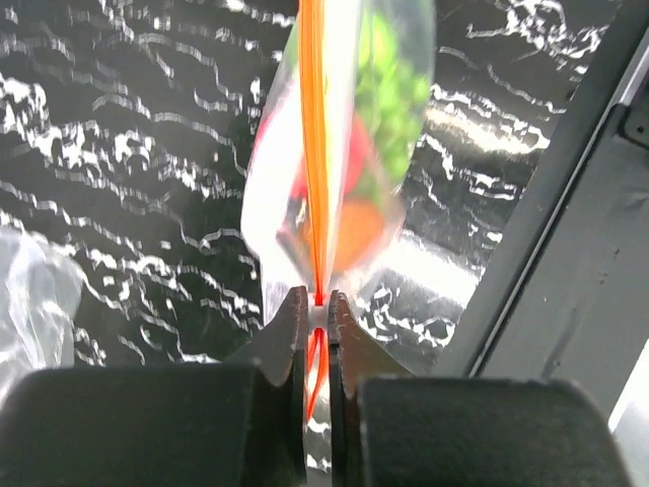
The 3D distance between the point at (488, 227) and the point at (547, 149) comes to 10 cm.
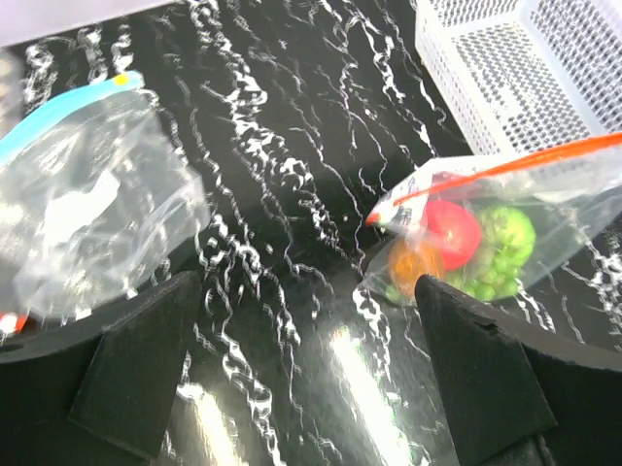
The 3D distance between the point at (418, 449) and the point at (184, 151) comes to 45 cm.
